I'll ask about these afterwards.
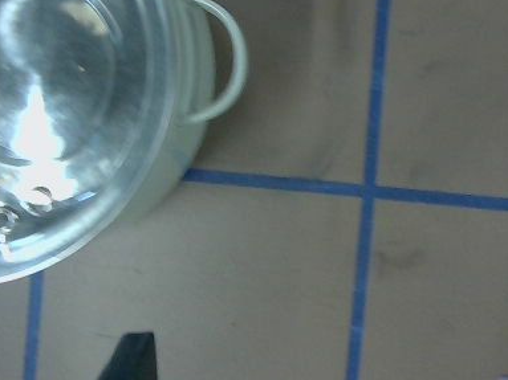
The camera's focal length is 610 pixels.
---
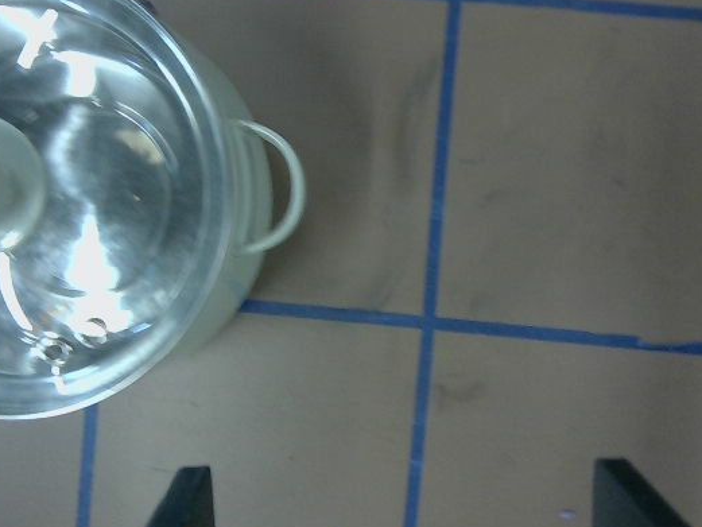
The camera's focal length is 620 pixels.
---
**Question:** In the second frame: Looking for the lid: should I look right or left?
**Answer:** left

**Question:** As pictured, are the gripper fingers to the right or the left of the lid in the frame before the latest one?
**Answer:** right

